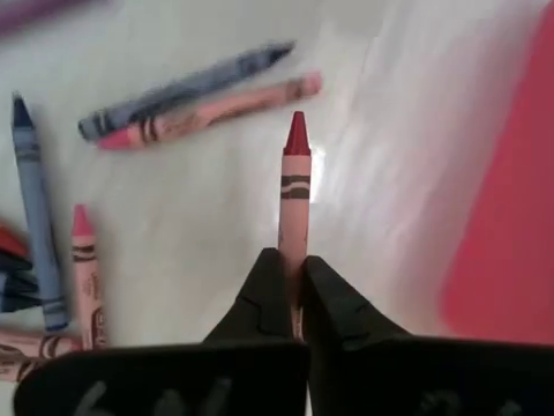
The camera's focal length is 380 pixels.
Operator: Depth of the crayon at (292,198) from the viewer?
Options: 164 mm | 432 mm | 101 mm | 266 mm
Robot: 101 mm
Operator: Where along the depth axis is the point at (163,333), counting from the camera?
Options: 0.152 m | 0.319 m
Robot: 0.152 m
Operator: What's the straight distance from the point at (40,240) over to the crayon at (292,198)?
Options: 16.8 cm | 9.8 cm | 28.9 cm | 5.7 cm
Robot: 9.8 cm
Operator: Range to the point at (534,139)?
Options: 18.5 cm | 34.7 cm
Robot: 18.5 cm
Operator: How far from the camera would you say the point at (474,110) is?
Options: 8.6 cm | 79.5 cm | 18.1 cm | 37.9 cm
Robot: 18.1 cm
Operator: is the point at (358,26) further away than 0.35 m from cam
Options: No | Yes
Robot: No
